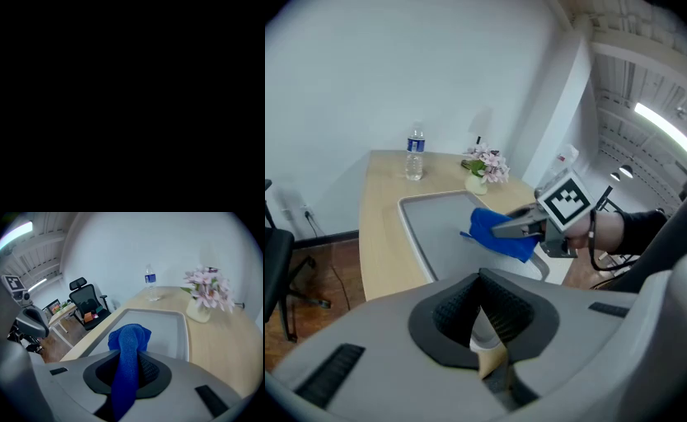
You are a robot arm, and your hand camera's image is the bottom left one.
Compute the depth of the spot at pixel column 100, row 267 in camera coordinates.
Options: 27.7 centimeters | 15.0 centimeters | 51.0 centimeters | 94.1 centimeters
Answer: 94.1 centimeters
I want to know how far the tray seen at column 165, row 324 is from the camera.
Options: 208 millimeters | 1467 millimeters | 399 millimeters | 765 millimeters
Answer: 208 millimeters
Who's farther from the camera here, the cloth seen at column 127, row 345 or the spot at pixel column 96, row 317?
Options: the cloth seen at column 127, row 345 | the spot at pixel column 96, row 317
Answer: the spot at pixel column 96, row 317
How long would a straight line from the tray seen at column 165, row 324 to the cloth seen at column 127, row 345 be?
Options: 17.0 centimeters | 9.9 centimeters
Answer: 17.0 centimeters
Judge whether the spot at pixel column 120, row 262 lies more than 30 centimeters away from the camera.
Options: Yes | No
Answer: Yes
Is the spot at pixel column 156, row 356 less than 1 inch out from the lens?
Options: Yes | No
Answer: No
